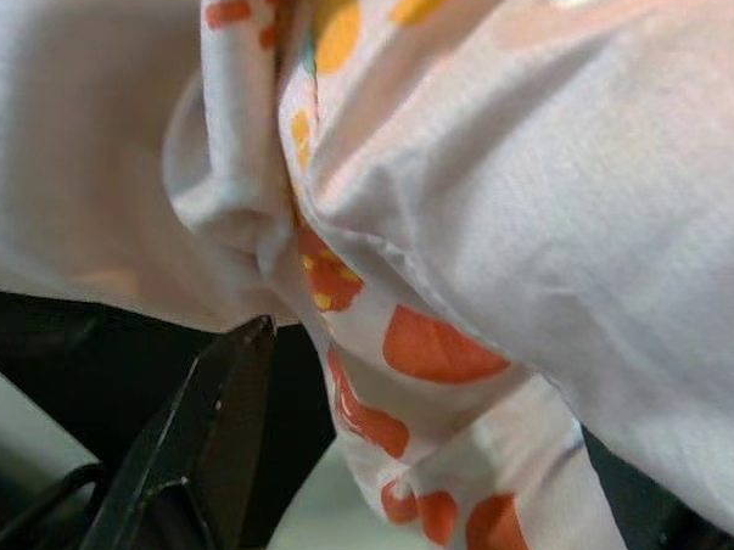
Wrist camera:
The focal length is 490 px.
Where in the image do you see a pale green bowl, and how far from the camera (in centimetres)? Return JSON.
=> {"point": null, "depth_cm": null}
